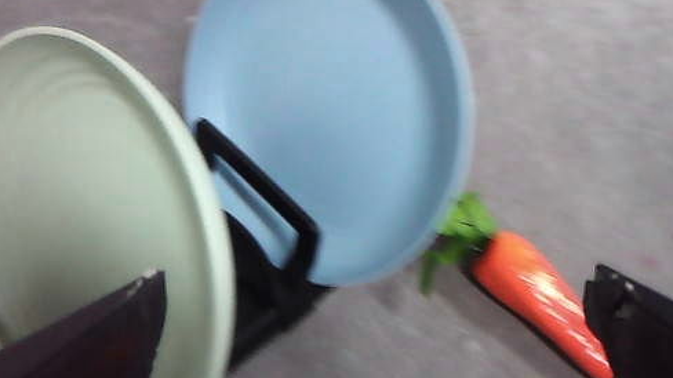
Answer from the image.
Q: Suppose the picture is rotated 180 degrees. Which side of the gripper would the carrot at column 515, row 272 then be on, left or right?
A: Left
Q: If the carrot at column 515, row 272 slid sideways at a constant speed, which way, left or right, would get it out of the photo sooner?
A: Right
